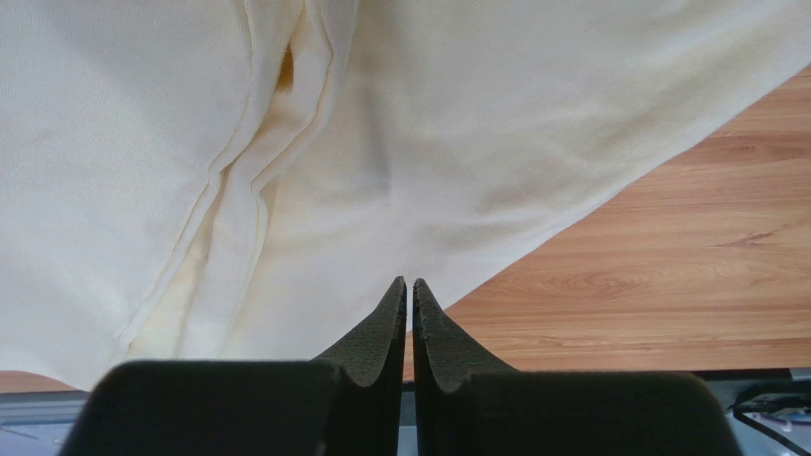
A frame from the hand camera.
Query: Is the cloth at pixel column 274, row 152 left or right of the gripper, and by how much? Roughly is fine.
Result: For the cloth: 2 inches to the left.
